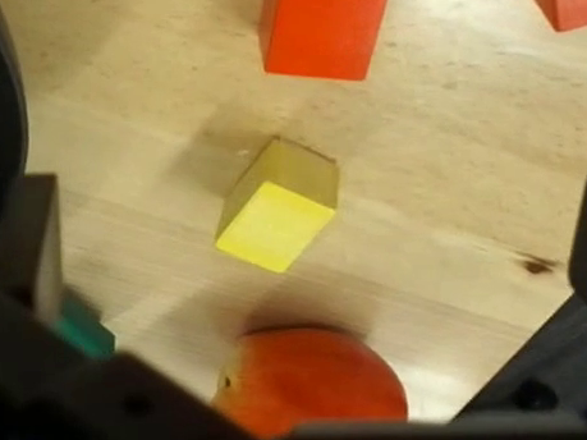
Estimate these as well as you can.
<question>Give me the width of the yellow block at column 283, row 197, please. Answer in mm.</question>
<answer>37mm.</answer>
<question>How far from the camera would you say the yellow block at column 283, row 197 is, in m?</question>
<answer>0.365m.</answer>
